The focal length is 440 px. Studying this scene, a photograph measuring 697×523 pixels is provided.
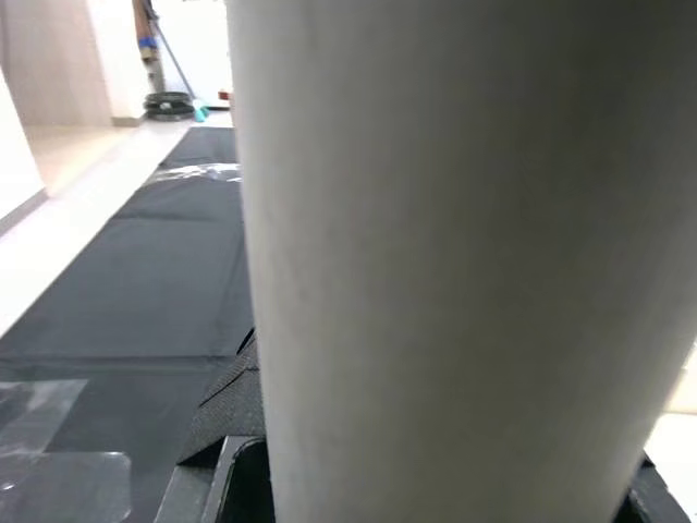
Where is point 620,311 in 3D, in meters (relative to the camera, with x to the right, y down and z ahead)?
(0.027, 0.005, 0.043)

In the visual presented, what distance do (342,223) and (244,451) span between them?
0.131 feet

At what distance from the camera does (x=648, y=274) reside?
0.138 ft

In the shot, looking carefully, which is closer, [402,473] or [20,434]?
[402,473]

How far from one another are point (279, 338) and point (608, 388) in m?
0.037

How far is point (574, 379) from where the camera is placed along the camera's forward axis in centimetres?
4.6

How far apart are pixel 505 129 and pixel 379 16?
0.047ft

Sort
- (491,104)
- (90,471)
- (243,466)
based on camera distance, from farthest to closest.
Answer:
(90,471)
(243,466)
(491,104)

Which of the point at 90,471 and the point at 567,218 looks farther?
the point at 90,471

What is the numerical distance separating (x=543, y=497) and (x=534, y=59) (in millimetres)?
51

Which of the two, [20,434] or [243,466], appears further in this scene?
[20,434]

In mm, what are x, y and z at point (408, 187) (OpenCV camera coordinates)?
(5, -6, 40)

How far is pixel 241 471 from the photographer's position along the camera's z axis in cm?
6.3

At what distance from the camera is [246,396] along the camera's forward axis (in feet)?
0.225

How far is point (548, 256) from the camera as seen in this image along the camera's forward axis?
0.041m

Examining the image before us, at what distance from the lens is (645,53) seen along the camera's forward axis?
3.5cm

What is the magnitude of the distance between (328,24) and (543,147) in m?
0.021

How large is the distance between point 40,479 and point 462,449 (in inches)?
10.00

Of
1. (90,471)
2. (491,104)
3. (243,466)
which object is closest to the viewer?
(491,104)

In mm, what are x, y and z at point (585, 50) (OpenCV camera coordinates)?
(19, -17, 35)

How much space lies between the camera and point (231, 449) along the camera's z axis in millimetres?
63

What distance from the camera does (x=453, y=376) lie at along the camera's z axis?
46mm

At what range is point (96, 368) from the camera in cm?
28.2
